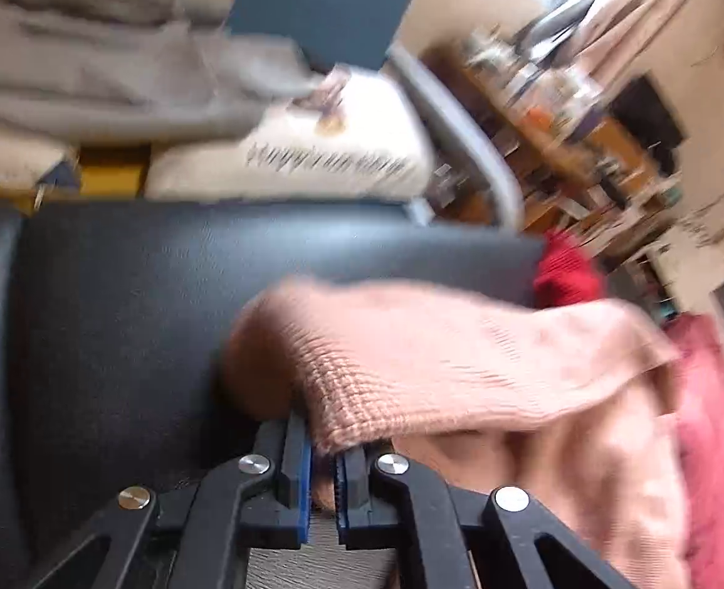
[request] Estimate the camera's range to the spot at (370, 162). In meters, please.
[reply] 0.64 meters.
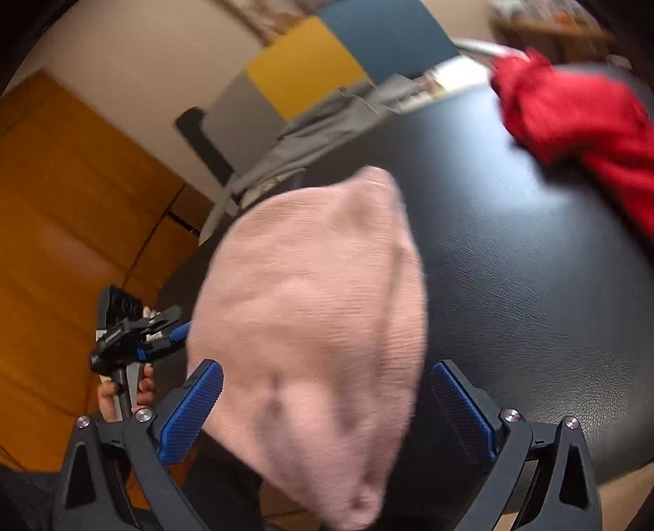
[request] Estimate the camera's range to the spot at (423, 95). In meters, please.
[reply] 0.57 meters.
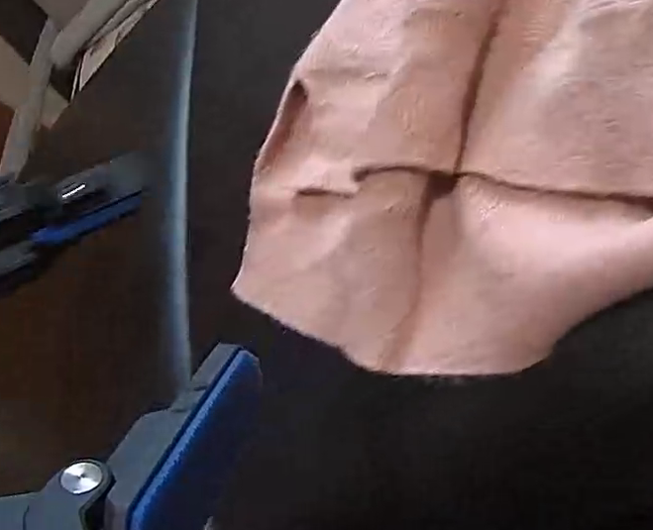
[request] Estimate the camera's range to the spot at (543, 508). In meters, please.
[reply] 0.18 meters.
